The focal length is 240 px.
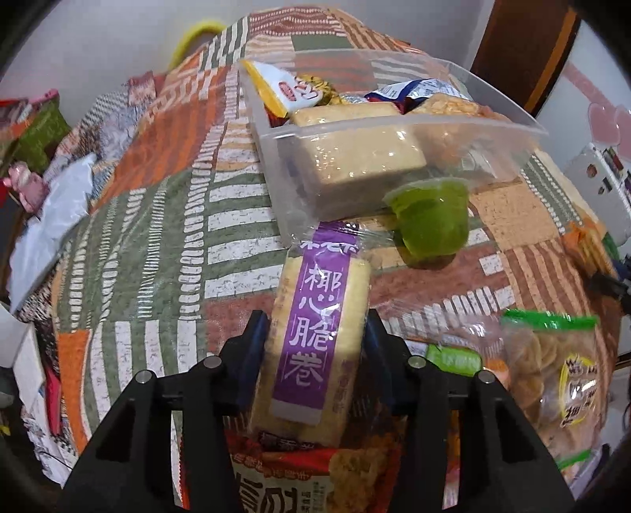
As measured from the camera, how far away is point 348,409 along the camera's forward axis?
88 millimetres

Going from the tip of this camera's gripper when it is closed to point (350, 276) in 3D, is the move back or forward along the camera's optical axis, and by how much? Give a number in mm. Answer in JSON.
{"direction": "back", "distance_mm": 21}

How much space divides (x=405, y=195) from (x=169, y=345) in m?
0.16

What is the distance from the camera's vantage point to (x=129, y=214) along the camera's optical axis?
0.516ft

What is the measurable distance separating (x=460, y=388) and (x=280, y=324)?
0.253 ft

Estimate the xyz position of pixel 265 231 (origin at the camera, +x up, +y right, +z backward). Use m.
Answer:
(0.015, -0.033, -0.154)

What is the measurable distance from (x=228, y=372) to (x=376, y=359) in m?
0.06

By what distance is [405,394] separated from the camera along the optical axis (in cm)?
6.3

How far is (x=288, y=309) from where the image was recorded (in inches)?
4.08

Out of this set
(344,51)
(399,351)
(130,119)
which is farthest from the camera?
(130,119)

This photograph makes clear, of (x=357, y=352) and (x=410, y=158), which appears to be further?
(x=410, y=158)

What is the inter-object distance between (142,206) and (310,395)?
0.19m

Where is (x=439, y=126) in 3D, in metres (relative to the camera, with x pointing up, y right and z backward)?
(0.068, 0.065, -0.103)

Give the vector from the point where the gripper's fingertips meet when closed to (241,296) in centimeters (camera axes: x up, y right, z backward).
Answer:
(1.1, -4.2, -0.1)

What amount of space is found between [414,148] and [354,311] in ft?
0.31

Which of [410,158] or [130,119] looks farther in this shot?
[130,119]

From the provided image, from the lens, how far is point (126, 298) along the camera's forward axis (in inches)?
4.79

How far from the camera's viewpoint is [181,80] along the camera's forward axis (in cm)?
29.2

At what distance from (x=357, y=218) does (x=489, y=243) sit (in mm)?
101

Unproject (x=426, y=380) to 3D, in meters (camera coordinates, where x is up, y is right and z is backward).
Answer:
(-0.041, 0.036, -0.065)

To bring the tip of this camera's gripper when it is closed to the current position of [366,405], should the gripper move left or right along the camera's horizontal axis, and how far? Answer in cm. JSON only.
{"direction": "right", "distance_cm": 2.5}

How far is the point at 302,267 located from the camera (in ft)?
0.36

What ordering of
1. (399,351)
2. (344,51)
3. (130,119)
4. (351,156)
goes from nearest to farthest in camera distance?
(399,351), (351,156), (344,51), (130,119)

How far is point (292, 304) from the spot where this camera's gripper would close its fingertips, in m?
0.03

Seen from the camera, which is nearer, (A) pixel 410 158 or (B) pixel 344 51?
(A) pixel 410 158

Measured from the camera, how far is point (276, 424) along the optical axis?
0.274ft

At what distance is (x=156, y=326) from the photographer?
116 mm
